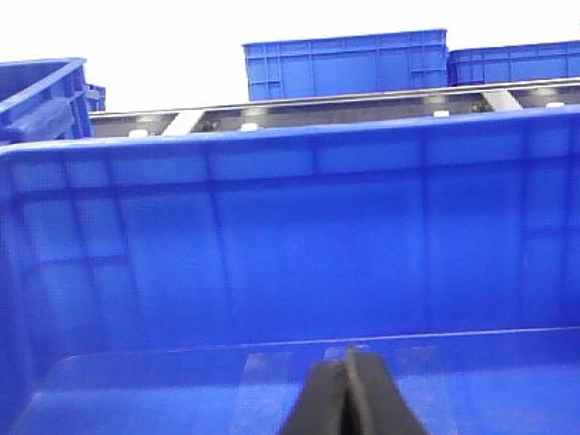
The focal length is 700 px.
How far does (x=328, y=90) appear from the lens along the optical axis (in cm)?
152.3

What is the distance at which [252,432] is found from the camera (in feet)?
1.43

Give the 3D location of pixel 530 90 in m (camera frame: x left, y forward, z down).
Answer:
(-0.386, 1.107, -0.203)

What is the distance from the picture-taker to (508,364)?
462mm

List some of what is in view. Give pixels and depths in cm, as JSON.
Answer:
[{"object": "box", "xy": [309, 149], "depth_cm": 44.8}]

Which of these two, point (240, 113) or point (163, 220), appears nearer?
point (163, 220)

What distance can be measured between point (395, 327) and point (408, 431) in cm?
41.6

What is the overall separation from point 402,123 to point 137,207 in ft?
0.60

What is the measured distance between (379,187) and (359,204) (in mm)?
18

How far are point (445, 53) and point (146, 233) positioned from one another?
1150 mm

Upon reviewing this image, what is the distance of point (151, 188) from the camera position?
18.42 inches

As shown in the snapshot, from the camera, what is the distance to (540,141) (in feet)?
1.43

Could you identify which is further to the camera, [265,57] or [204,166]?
[265,57]

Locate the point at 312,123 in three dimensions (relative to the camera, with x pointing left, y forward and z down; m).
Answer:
(-0.037, 1.142, -0.153)

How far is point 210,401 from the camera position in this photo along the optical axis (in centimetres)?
46.4

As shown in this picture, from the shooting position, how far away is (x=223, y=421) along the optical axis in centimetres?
44.7

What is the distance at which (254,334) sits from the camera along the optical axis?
19.95 inches

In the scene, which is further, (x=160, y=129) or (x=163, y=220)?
(x=160, y=129)
